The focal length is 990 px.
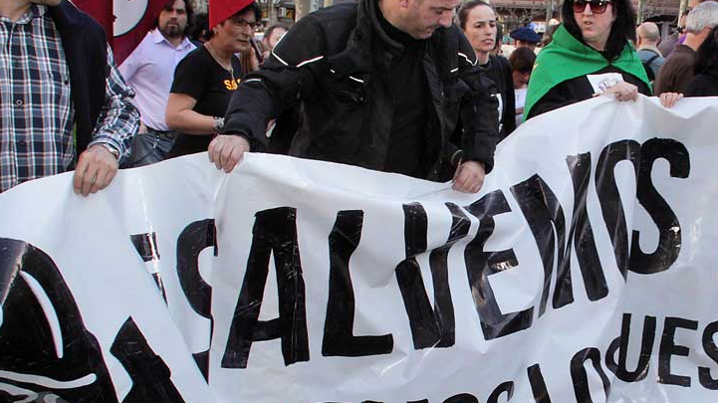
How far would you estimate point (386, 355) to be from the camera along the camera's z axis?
11.0ft

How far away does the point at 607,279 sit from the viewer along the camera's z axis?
3.77 metres

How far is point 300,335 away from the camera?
10.8 ft

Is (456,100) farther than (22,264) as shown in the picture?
Yes

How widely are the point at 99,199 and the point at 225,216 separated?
0.44m

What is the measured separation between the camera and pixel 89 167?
2900 millimetres

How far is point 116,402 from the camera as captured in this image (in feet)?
9.16

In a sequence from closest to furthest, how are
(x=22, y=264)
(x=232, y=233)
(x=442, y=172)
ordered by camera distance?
(x=22, y=264) < (x=232, y=233) < (x=442, y=172)

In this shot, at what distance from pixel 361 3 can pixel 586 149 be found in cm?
104

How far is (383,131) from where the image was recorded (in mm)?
3708

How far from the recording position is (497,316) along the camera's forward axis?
3484 millimetres

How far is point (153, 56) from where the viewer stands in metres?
5.77

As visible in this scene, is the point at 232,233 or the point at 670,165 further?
the point at 670,165

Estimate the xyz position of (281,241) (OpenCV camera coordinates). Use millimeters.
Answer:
(-253, 131, 3285)

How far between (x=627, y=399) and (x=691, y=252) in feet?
2.15

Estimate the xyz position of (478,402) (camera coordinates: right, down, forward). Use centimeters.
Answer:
(42, 71, 345)

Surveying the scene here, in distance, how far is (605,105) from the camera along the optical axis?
12.8ft

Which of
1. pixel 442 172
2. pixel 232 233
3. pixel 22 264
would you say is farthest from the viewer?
pixel 442 172

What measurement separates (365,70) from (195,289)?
3.34 feet

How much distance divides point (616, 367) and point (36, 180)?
2316 millimetres

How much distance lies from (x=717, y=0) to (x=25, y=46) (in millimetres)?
6025

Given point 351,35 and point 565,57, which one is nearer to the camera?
point 351,35

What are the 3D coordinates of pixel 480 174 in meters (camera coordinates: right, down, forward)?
(0.45, -0.10, 3.63)
